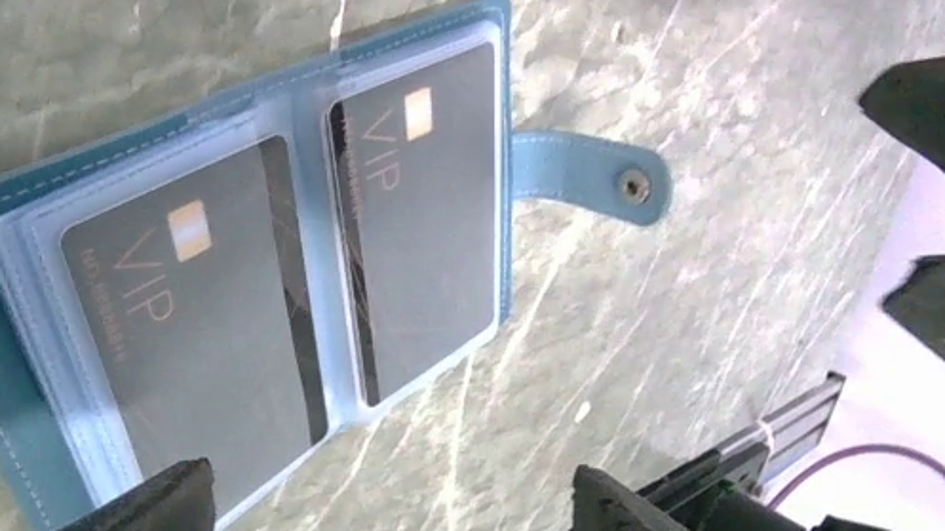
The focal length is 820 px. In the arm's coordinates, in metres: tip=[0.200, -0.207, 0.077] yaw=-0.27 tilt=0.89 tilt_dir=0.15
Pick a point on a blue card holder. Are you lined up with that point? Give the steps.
Blue card holder: at (276, 187)
Going straight down, the gripper lands at: (208, 370)
Error right in the image ≈ 0.022 m
Error up in the image ≈ 0.036 m
Image right, in the arm's axes = (cos(yaw), sin(yaw)) = (cos(-0.27), sin(-0.27)) = (0.964, -0.267)
Image up, in the arm's axes = (-sin(yaw), cos(yaw)) = (0.267, 0.964)
Move = error right · image right + error up · image up = 0.022 · (0.964, -0.267) + 0.036 · (0.267, 0.964) = (0.031, 0.029) m
Goal = tip + move = (0.200, -0.207) + (0.031, 0.029) = (0.231, -0.178) m
Length of the move = √(0.031² + 0.029²) = 0.042 m
Lined up (within 0.02 m)? 0.042 ≥ 0.02, so no
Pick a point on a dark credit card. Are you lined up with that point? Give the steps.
Dark credit card: at (417, 126)
Going straight down, the gripper lands at: (208, 370)
Error right in the image ≈ 0.062 m
Error up in the image ≈ 0.042 m
Image right, in the arm's axes = (cos(yaw), sin(yaw)) = (cos(-0.27), sin(-0.27)) = (0.964, -0.267)
Image up, in the arm's axes = (-sin(yaw), cos(yaw)) = (0.267, 0.964)
Move = error right · image right + error up · image up = 0.062 · (0.964, -0.267) + 0.042 · (0.267, 0.964) = (0.071, 0.024) m
Goal = tip + move = (0.200, -0.207) + (0.071, 0.024) = (0.271, -0.183) m
Length of the move = √(0.071² + 0.024²) = 0.075 m
Lined up (within 0.02 m)? 0.075 ≥ 0.02, so no
